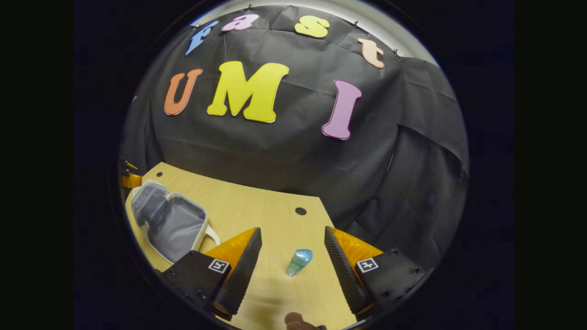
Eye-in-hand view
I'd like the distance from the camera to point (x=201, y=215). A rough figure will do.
I'd say 393 millimeters.

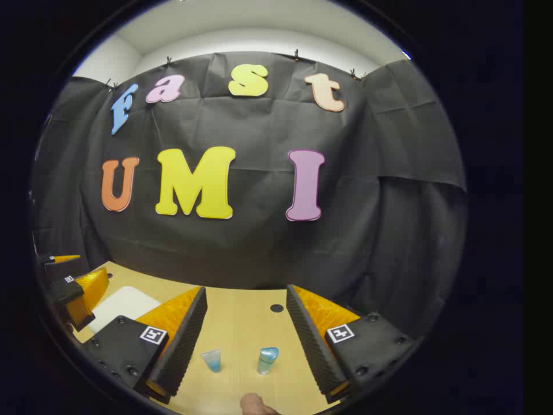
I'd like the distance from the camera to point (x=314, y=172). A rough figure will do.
I'd say 760 millimeters.

